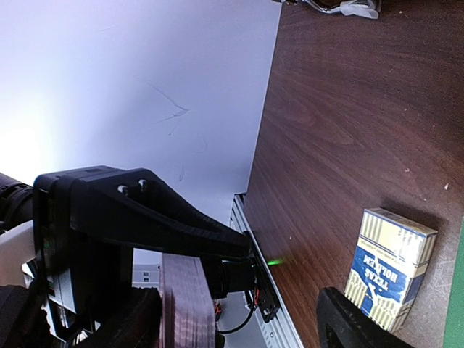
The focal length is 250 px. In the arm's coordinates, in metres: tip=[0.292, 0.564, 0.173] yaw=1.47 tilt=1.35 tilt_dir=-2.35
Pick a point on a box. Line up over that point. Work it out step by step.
Box: pixel (395, 246)
Where the gripper would land: (437, 256)
Offset right in the image ≈ -0.026 m
Offset up in the image ≈ 0.011 m
Image right, in the arm's axes = (cos(yaw), sin(yaw)) = (cos(1.47), sin(1.47)) = (0.101, 0.995)
Image up, in the arm's axes = (-sin(yaw), cos(yaw)) = (-0.995, 0.101)
Move = offset right × image right + offset up × image up = -0.026 × (0.101, 0.995) + 0.011 × (-0.995, 0.101) = (-0.014, -0.025) m
Target = tip + move = (0.292, 0.564) + (-0.014, -0.025) = (0.278, 0.539) m
Distance to move = √((-0.014)² + (-0.025)²) = 0.029 m
Already lined up (within 0.02 m)? 0.029 ≥ 0.02, so no
